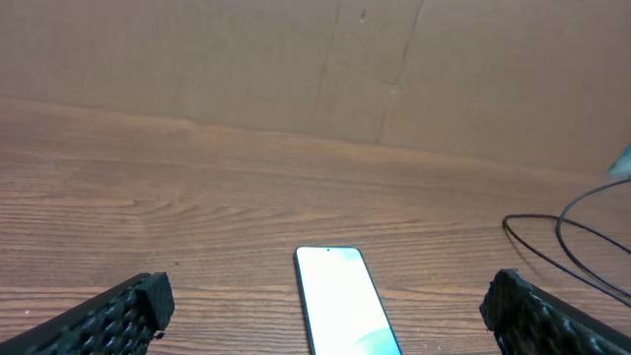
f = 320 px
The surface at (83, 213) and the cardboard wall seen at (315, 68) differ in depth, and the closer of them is the surface at (83, 213).
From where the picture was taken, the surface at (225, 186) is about 0.427 meters away.
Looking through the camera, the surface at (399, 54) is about 0.596 meters away.
